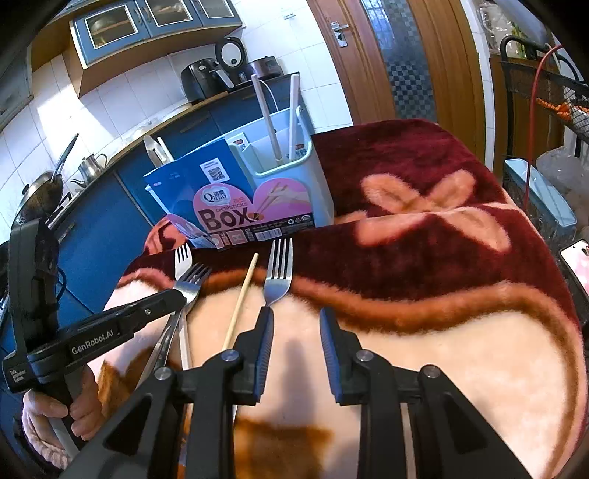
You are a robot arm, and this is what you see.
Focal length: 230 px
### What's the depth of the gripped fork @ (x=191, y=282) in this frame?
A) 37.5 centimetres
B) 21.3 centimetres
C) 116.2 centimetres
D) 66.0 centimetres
B

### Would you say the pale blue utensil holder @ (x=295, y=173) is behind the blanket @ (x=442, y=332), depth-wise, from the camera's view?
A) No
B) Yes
B

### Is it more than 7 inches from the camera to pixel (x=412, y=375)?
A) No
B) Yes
A

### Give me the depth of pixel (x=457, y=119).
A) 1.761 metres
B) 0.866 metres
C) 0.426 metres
B

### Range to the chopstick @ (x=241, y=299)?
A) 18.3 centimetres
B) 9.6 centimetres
A

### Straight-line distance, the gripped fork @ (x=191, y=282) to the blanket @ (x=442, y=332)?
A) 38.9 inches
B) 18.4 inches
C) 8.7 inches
C

